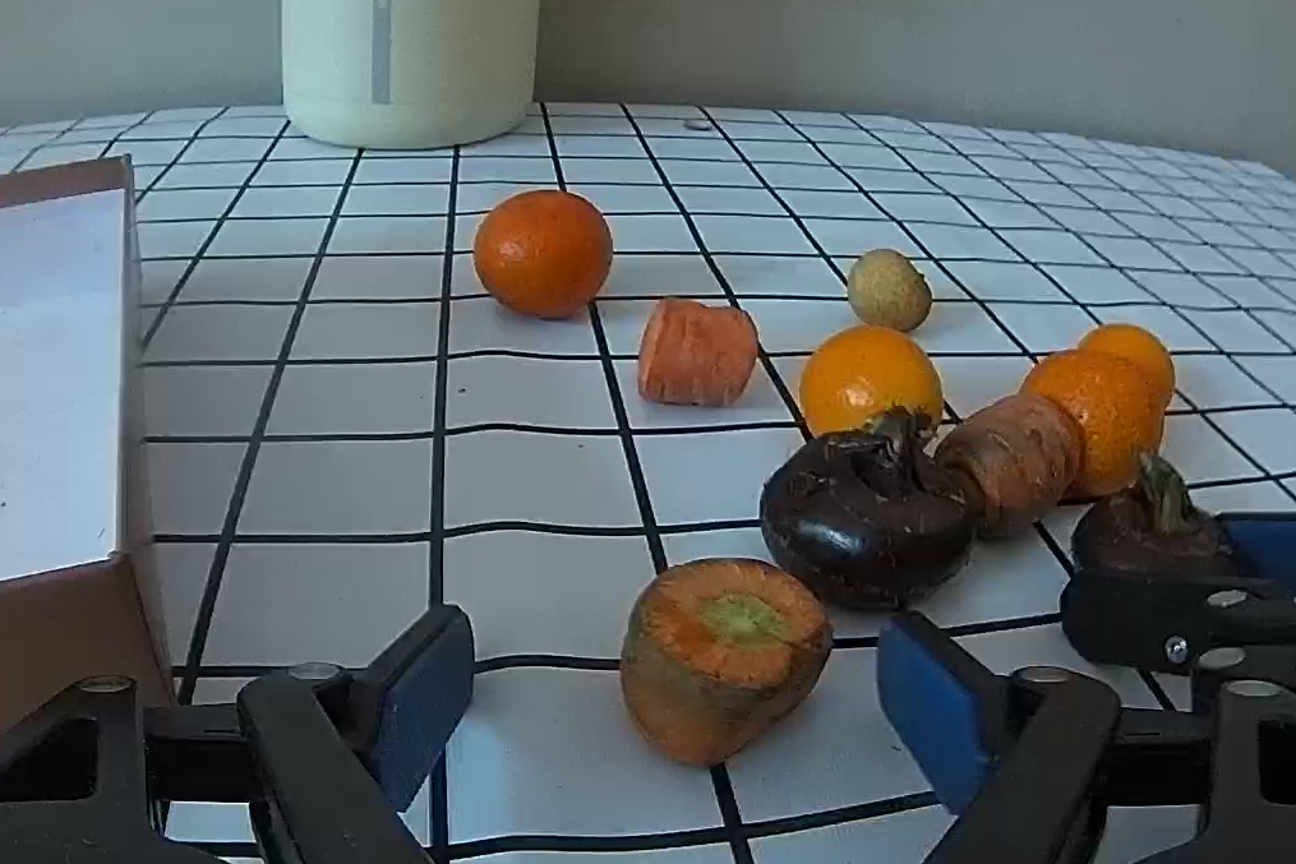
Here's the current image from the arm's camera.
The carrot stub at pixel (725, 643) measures 0.037 m across.
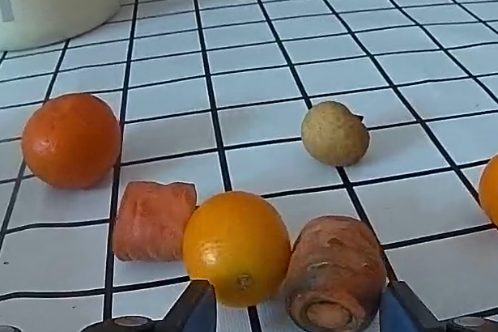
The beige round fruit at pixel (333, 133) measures 0.029 m across.
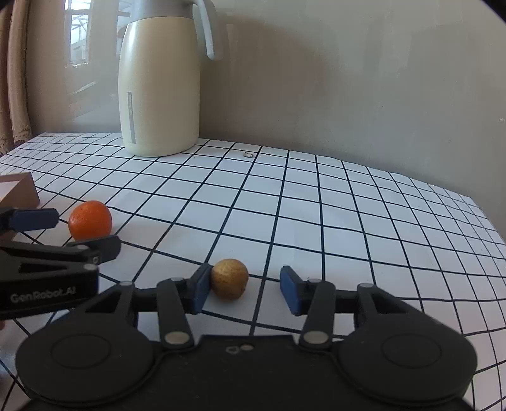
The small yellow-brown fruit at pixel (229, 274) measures 0.022 m across.
